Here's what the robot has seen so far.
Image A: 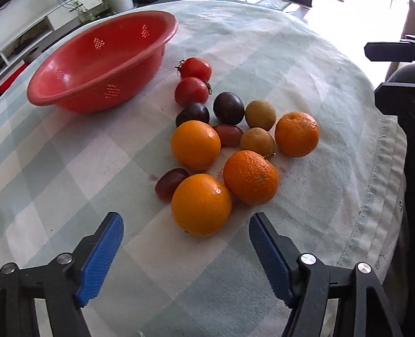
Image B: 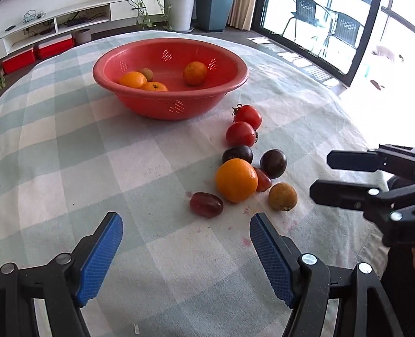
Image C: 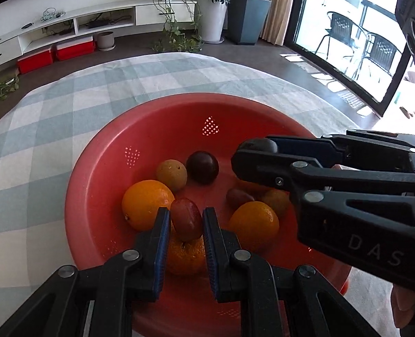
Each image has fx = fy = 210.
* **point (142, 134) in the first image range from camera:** 184 millimetres
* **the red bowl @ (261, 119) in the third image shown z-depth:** 198 millimetres
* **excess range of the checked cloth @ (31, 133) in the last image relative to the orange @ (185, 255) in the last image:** 84 millimetres
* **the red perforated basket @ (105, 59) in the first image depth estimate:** 246 millimetres
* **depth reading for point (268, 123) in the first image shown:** 172 millimetres
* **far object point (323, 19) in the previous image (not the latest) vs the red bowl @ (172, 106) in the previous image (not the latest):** Point (323, 19) in the previous image (not the latest)
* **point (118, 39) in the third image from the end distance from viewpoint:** 240 millimetres
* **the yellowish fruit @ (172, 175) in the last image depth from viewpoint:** 175 millimetres
